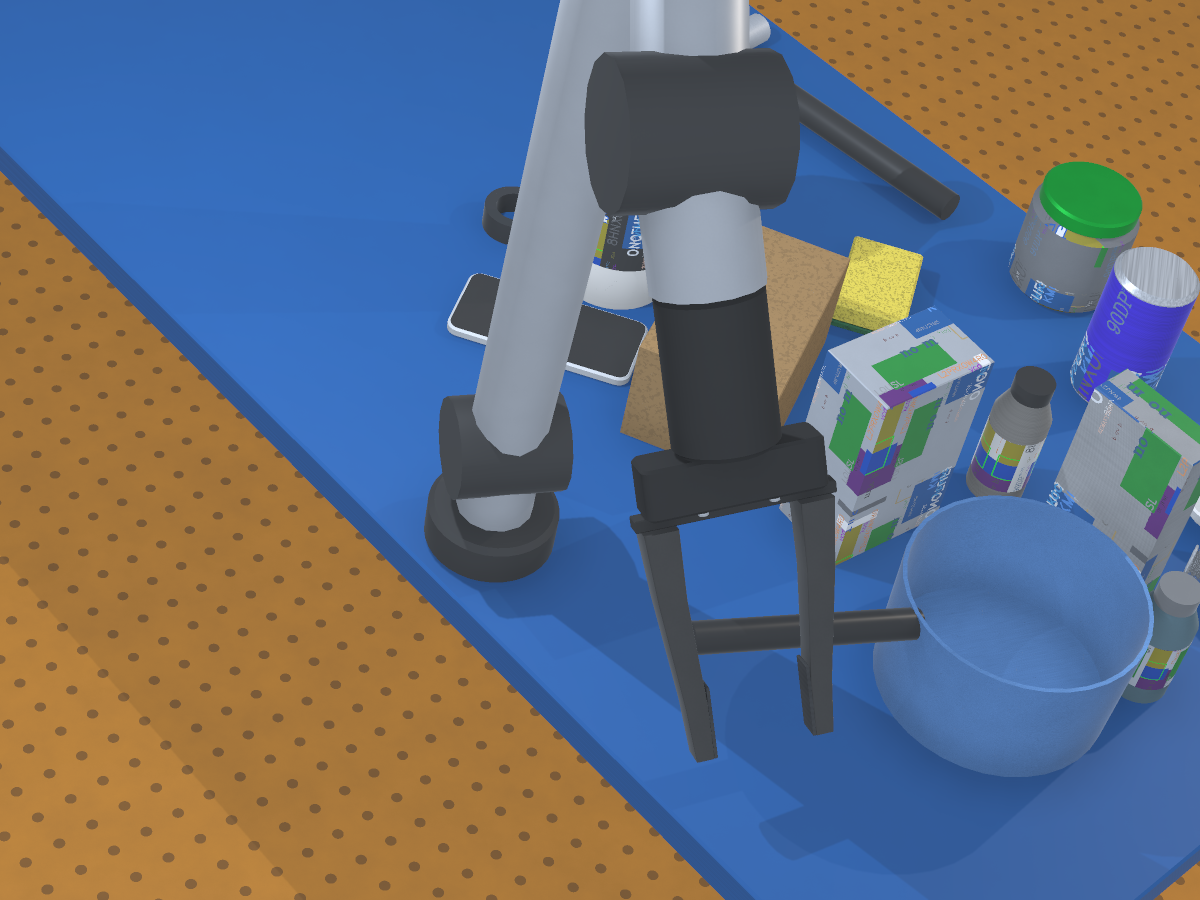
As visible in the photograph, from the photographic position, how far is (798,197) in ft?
6.382

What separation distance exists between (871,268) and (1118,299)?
20.6cm

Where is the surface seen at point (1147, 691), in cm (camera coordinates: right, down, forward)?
(37.7, 16.6, 160.7)

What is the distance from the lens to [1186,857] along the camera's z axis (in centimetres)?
153.0

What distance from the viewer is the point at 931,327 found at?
1.610 metres

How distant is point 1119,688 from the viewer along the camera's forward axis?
4.988 feet

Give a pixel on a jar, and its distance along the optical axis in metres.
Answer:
(1074, 235), 1.838 metres

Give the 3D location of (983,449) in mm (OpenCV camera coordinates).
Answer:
(280, 0, 1707)

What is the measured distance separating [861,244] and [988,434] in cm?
24.7

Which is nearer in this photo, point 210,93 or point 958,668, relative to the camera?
point 958,668

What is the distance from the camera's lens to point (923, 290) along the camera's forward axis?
6.190 feet

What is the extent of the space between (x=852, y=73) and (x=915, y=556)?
1636mm

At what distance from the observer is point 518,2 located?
2076 mm

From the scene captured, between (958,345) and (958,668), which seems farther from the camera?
(958,345)

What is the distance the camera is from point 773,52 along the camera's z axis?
1.008 meters

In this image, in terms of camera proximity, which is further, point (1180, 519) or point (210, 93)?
point (210, 93)

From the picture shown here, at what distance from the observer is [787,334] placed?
169.0 centimetres

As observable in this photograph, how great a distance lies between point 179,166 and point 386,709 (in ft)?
2.123
